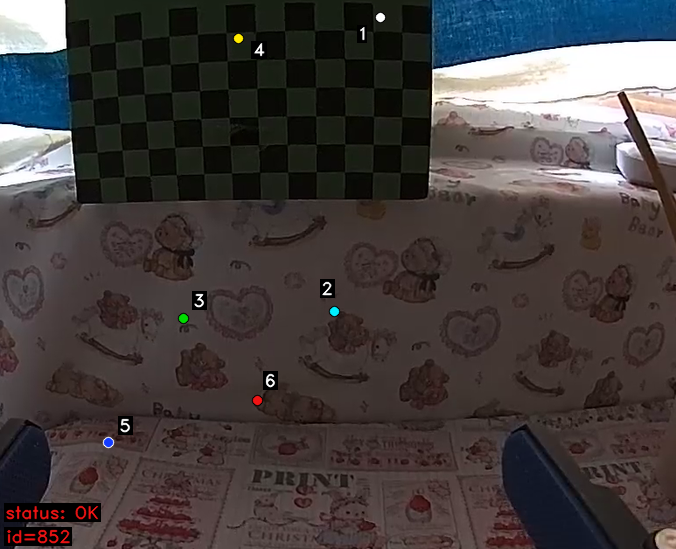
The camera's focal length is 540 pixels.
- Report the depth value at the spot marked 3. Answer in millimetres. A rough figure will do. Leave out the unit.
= 291
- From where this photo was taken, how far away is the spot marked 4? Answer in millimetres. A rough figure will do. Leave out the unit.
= 223
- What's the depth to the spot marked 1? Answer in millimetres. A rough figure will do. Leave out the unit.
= 224
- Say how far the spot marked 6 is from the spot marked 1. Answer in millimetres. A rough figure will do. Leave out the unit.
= 221
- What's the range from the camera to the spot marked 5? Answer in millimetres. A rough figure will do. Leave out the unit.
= 283
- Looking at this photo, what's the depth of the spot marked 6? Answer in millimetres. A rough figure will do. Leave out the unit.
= 311
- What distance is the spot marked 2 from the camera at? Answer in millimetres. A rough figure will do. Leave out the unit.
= 297
